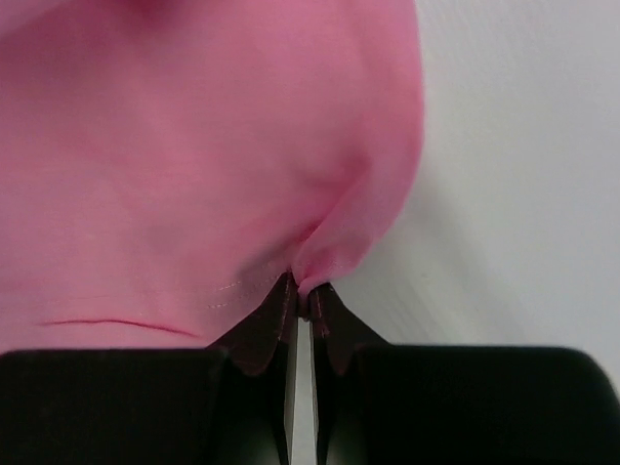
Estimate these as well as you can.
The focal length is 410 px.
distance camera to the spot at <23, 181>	13.4 centimeters
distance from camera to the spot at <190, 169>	13.6 centimeters
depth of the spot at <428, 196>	14.5 centimeters
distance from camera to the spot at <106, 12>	12.2 centimeters
